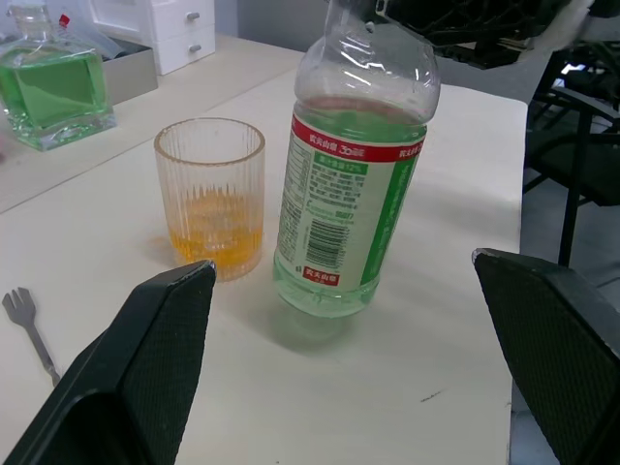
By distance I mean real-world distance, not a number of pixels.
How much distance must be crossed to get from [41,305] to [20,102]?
0.232 meters

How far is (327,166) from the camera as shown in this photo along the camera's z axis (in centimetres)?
17.5

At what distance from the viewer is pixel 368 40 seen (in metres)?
0.155

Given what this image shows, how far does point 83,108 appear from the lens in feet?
1.349

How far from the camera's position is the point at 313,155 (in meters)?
0.177

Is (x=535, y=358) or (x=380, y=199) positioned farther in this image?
(x=380, y=199)

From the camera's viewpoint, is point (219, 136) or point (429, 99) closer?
point (429, 99)

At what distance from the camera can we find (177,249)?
277 mm

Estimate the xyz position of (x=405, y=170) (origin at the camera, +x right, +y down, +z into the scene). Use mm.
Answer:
(46, -29, 182)

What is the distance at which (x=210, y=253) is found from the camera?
0.265 meters

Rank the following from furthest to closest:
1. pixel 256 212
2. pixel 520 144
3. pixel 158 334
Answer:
pixel 520 144 → pixel 256 212 → pixel 158 334

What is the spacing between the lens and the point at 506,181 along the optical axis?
1.435 ft

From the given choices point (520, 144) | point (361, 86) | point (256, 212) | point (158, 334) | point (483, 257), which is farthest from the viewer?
point (520, 144)

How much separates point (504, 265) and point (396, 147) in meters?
0.093

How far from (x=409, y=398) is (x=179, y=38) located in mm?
587

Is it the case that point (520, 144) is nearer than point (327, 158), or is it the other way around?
point (327, 158)

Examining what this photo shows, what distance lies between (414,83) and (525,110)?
0.570 meters

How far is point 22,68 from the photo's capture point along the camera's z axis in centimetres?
35.1

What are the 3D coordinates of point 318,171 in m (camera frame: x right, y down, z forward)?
(0.005, -0.027, 0.179)

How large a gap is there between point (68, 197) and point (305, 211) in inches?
10.64

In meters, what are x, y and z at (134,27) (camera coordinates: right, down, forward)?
(-0.251, -0.293, 0.550)

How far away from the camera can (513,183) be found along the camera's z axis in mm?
436

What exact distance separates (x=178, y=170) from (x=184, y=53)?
461 millimetres
